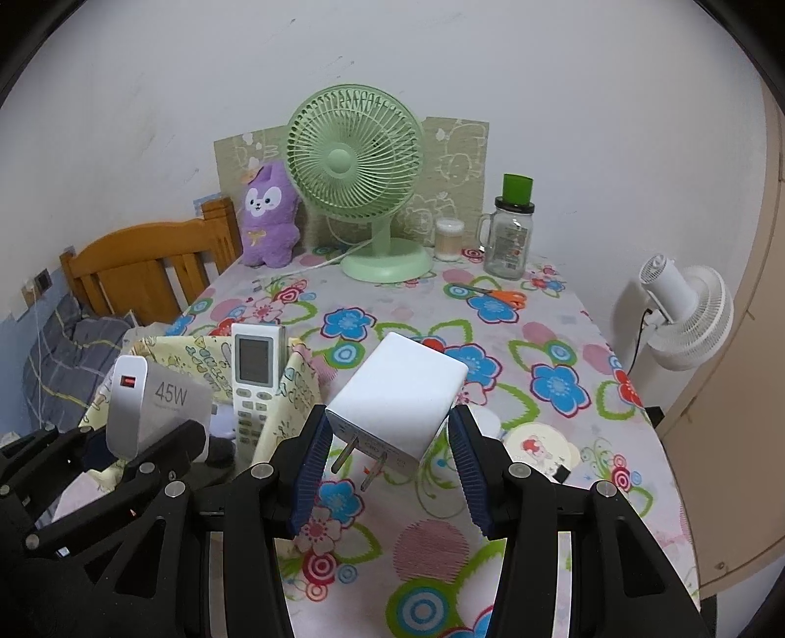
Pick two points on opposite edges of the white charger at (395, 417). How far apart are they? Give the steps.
Real size ≈ 3.7 cm
Edges: (343, 388), (433, 438)
Apparent size = √((433 − 343)² + (438 − 388)²) = 103 px
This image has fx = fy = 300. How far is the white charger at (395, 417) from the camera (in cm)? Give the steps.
Depth = focal length × real size ÷ apparent size = 300 × 3.7 ÷ 103 = 10.8 cm
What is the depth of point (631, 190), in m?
0.48
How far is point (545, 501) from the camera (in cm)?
6.0
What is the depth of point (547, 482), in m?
0.07
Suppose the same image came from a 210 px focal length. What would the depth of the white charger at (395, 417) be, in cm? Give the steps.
Depth = focal length × real size ÷ apparent size = 210 × 3.7 ÷ 103 = 7.5 cm
